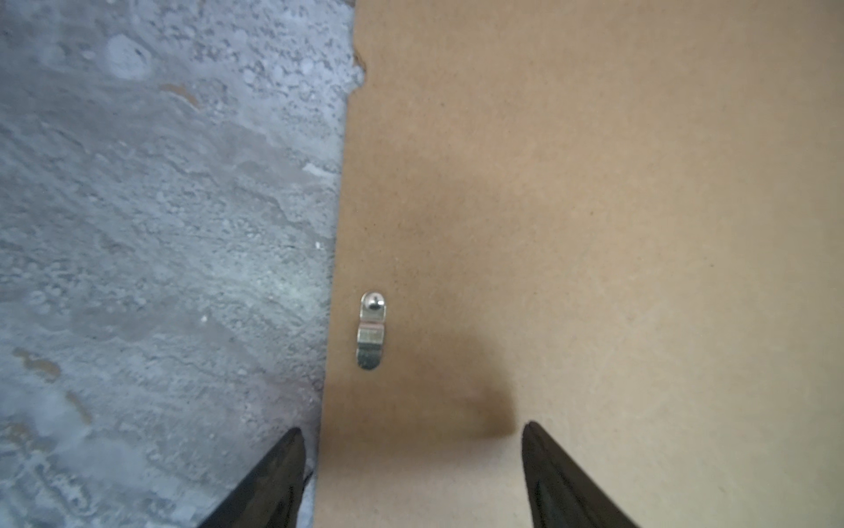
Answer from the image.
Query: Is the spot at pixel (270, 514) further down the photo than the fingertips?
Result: Yes.
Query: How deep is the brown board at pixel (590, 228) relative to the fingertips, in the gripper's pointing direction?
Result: 3.1 cm.
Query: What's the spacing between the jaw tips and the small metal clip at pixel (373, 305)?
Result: 4.2 cm.
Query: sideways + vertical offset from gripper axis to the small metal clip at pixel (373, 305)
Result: Left by 1.2 cm / up by 3.6 cm.
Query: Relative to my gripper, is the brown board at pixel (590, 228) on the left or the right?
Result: Right.
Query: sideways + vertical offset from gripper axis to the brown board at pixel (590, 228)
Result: Right by 5.9 cm / up by 5.6 cm.
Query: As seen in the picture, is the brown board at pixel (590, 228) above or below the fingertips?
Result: Above.
